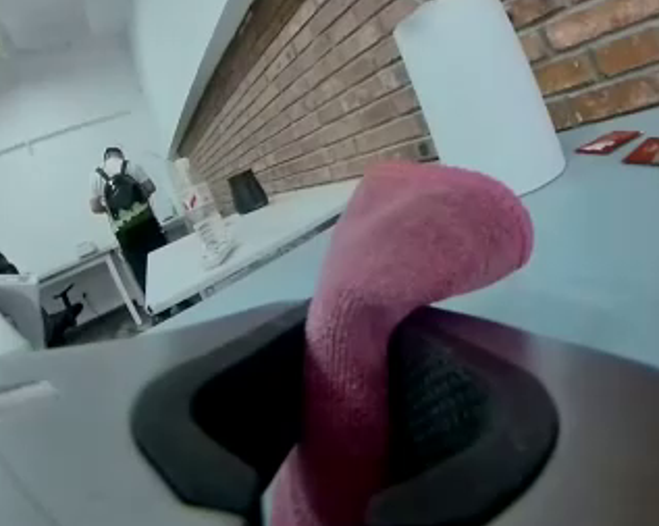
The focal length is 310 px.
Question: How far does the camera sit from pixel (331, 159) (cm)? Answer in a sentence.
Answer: From the viewpoint of this photo, pixel (331, 159) is 93 cm away.

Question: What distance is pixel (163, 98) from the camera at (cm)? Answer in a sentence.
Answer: Seen from the camera, pixel (163, 98) lies at a depth of 212 cm.

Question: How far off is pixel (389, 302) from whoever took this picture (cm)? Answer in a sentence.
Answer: Pixel (389, 302) lies at roughly 9 cm from the camera.

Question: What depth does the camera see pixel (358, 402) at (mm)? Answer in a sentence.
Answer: The estimated depth of pixel (358, 402) from the camera is 95 mm.

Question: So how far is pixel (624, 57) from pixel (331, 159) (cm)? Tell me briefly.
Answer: Straight-line distance, pixel (624, 57) to pixel (331, 159): 79 cm.

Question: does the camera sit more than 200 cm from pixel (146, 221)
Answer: Yes

